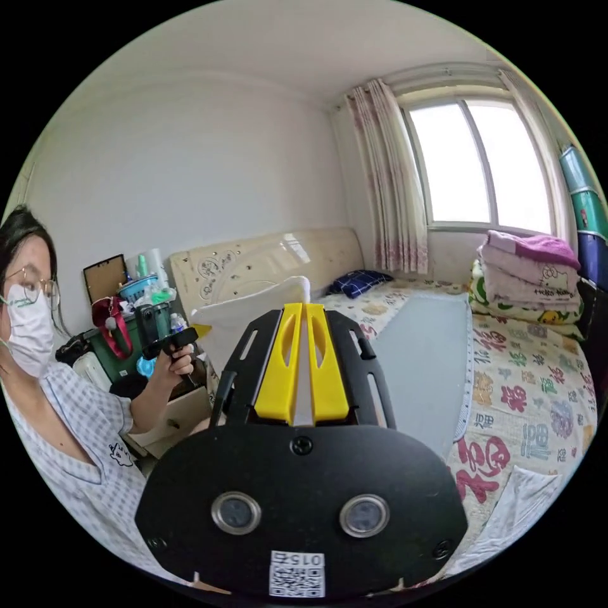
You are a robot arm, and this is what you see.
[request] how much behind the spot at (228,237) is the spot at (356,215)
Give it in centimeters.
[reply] 78 centimeters
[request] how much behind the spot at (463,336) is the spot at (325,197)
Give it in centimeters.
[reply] 112 centimeters
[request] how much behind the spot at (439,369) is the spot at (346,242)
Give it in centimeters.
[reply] 145 centimeters
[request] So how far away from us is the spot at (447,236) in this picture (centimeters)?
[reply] 134 centimeters
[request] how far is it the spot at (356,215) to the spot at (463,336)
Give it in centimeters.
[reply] 192 centimeters
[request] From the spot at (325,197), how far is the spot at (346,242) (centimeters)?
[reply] 59 centimeters
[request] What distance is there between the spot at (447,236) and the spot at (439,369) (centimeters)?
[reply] 148 centimeters
